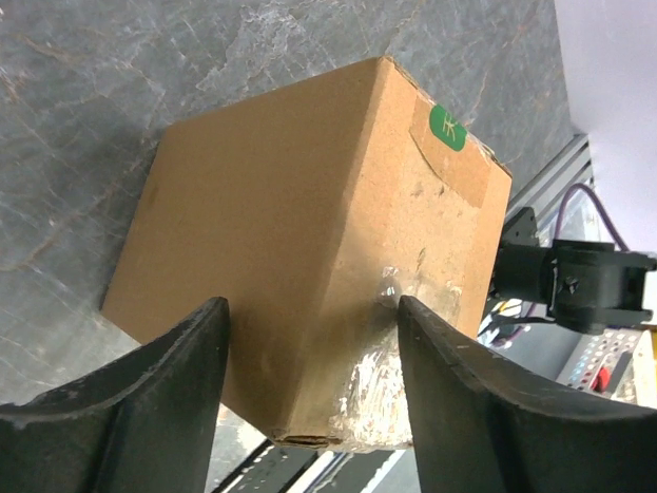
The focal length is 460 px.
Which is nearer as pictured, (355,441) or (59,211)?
(355,441)

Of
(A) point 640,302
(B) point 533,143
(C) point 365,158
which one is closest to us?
(C) point 365,158

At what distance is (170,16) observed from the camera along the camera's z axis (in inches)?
10.63

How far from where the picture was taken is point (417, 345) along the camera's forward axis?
0.385ft

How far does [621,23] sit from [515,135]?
0.686 ft

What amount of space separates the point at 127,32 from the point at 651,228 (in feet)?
2.493

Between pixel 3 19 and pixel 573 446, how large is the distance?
0.283 meters

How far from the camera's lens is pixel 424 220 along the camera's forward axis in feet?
0.500

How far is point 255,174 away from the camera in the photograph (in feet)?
0.546

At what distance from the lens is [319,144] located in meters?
0.144

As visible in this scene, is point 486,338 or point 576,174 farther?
point 576,174

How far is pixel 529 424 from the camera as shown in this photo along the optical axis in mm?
57

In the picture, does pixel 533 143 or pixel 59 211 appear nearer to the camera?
pixel 59 211

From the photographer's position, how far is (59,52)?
0.766 ft

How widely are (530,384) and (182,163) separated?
0.633 ft

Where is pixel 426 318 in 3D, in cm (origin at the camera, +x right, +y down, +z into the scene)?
(2.5, 1.9, 11.9)

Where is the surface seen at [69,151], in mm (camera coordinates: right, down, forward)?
(-140, -51, 241)

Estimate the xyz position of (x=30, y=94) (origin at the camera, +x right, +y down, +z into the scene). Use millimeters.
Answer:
(-152, -77, 227)

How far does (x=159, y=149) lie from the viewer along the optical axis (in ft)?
0.860

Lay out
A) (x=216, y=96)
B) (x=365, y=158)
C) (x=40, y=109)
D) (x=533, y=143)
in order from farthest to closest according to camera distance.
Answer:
(x=533, y=143) > (x=216, y=96) > (x=40, y=109) > (x=365, y=158)

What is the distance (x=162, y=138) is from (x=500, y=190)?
189 millimetres

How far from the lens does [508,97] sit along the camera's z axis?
1.751ft

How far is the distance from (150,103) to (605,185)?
702 mm
